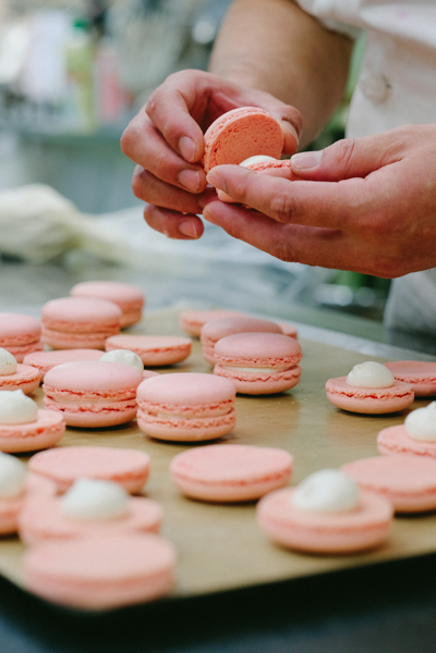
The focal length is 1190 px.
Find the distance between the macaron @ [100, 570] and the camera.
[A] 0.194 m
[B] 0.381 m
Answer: [B]
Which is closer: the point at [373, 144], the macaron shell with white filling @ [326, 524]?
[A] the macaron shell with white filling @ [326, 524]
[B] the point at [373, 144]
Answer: [A]
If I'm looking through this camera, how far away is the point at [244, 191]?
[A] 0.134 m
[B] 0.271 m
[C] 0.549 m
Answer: [C]
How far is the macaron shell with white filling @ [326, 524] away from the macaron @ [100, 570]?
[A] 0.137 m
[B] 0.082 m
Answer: [B]
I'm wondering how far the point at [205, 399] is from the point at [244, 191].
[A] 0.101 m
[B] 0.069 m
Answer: [A]
